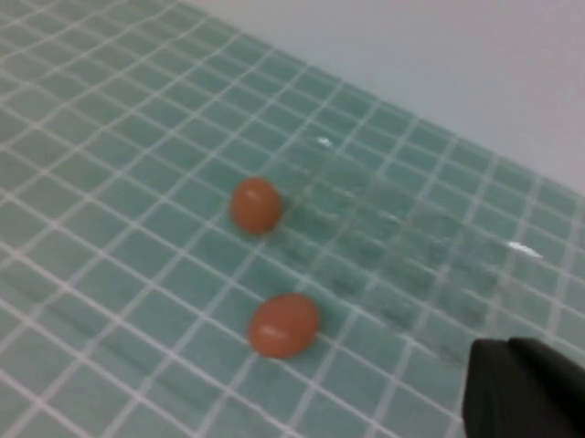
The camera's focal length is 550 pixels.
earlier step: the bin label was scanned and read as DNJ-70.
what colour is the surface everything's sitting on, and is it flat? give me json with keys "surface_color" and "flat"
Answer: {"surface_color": "green", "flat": true}
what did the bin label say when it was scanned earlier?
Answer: the bin label was read as DNJ-70.
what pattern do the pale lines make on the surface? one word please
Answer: grid
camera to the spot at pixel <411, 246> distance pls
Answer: The z-distance from the camera to the spot at pixel <411, 246> is 0.491 metres.
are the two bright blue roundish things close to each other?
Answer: the two roundish things are fairly close together, but they're reddish-orange, not blue.
